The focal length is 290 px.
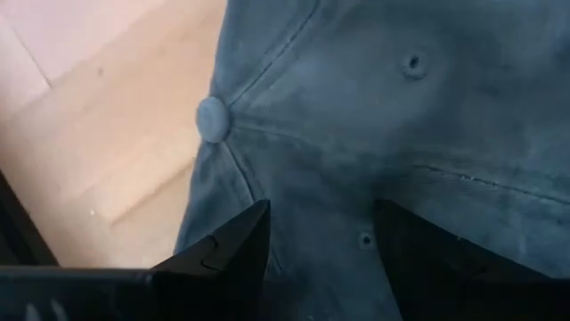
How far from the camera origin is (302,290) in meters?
0.11

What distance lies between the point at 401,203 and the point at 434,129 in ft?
0.09

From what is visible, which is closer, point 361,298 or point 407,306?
point 407,306

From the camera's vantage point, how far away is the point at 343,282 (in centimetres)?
10.6

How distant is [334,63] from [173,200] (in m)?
0.08

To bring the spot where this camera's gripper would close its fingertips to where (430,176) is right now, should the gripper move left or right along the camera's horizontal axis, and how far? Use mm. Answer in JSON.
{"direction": "right", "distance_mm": 40}

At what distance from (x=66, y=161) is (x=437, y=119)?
148 mm

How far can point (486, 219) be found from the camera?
9.6 centimetres

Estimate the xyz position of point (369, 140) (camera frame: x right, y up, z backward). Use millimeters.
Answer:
(29, 8, -104)

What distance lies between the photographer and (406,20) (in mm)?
101

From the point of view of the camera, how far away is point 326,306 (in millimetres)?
107

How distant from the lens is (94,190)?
0.12m

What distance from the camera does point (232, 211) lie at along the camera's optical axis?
0.11 metres

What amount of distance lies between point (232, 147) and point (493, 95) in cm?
9.5

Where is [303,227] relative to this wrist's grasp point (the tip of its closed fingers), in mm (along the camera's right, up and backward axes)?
(-4, -5, 0)

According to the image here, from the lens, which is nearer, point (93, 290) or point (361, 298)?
point (93, 290)

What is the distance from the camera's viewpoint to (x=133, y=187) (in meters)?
0.12

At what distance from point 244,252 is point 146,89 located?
8.5 centimetres

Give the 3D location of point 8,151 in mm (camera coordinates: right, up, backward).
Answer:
(-119, 5, -122)

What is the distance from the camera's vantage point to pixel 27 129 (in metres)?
0.12

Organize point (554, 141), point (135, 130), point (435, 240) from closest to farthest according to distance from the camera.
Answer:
point (435, 240)
point (554, 141)
point (135, 130)

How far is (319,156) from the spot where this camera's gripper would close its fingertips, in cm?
2.2

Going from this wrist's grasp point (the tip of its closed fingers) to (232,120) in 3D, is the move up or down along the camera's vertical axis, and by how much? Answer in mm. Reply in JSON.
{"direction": "up", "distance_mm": 36}

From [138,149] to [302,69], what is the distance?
0.245ft

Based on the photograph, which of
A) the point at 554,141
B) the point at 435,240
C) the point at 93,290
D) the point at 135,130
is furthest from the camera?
the point at 135,130

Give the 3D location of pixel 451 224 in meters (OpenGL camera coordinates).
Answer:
(0.057, -0.021, -0.099)
